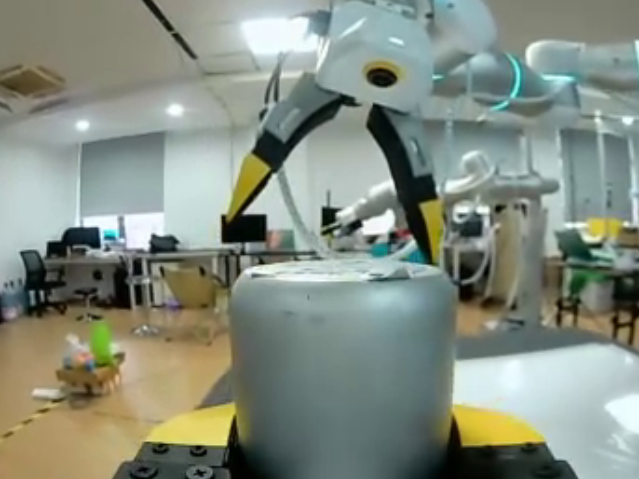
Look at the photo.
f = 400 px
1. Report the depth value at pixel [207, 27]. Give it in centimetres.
276.8 centimetres
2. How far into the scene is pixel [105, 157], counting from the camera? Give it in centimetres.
502.1 centimetres
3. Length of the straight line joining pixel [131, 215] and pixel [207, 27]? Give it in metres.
3.144 metres
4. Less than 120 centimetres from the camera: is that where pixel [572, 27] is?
Nope
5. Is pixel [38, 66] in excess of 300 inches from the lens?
Nope
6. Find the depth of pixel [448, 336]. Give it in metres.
0.077 metres
